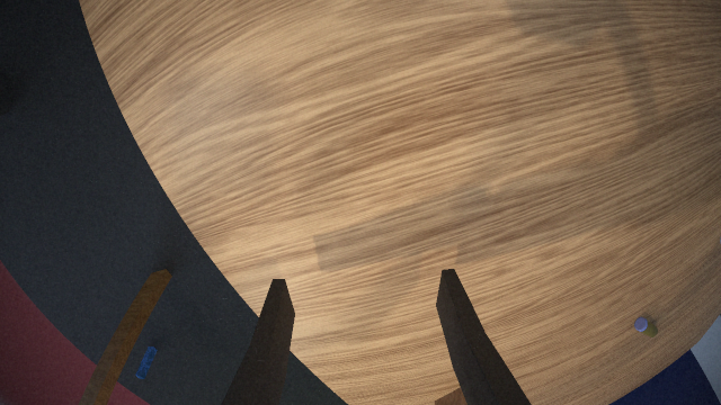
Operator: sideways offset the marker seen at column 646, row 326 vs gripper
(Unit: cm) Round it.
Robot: right: 27 cm
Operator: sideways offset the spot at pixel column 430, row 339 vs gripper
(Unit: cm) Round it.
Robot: right: 4 cm
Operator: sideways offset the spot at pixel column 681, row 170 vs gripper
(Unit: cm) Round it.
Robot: right: 19 cm
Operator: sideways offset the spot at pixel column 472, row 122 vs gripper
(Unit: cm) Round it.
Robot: right: 4 cm
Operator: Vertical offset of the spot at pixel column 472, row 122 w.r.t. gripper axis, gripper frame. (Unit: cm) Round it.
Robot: up: 6 cm
